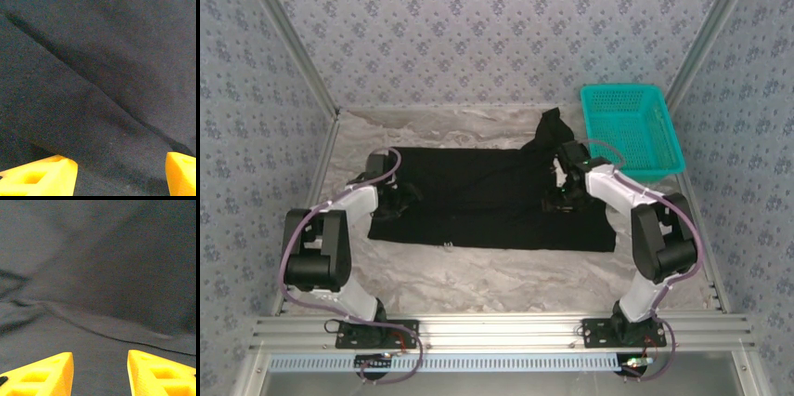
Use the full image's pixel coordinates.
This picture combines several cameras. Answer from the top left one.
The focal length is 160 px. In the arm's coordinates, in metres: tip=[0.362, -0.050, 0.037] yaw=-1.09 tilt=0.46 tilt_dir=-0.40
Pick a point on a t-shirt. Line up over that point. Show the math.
T-shirt: pixel (108, 96)
Where the gripper would land: (116, 155)
Offset right in the image ≈ 0.000 m
Offset up in the image ≈ 0.035 m
Image right, in the arm's axes = (cos(yaw), sin(yaw)) = (cos(-1.09), sin(-1.09)) = (0.462, -0.887)
Image up, in the arm's axes = (-sin(yaw), cos(yaw)) = (0.887, 0.462)
Move = offset right · image right + offset up · image up = 0.000 · (0.462, -0.887) + 0.035 · (0.887, 0.462) = (0.031, 0.016) m
New position = tip + move = (0.362, -0.050) + (0.031, 0.016) = (0.393, -0.034) m
Length of the move = √(0.031² + 0.016²) = 0.035 m
Lined up to begin with (within 0.02 m)? 0.035 ≥ 0.02, so no
